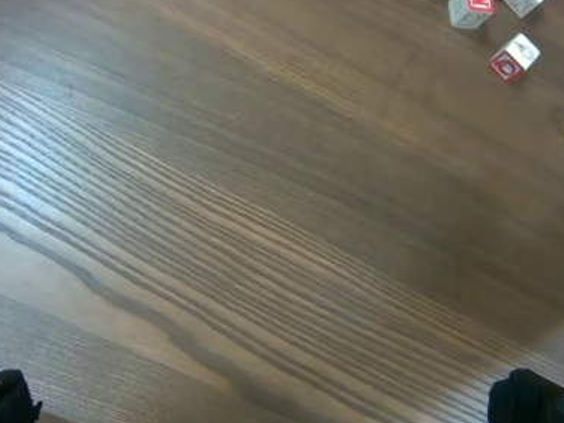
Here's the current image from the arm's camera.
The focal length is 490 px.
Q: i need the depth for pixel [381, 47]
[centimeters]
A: 49.0 cm.
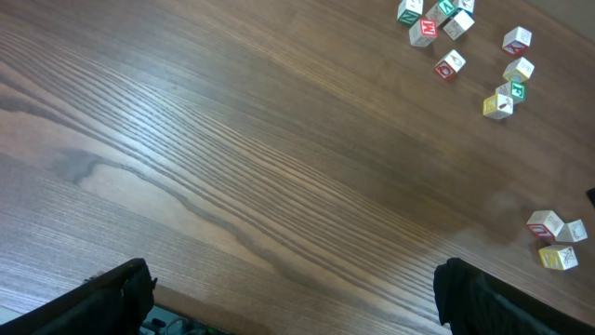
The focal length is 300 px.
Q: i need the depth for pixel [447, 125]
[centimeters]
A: 48.9 cm.
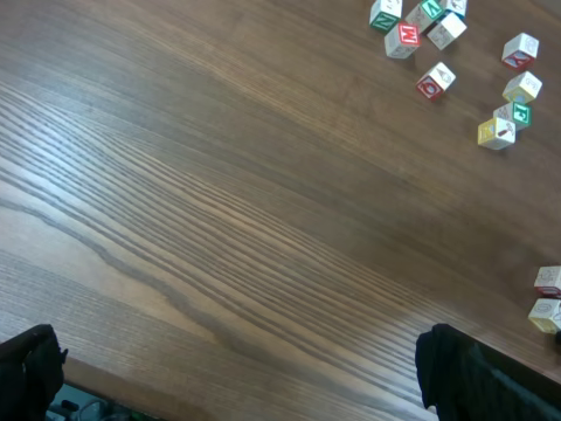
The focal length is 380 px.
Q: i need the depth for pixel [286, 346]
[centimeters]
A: 40.5 cm.
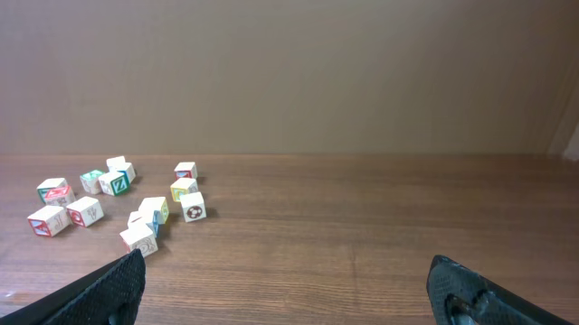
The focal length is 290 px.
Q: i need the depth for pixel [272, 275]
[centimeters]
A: 33.2 cm.
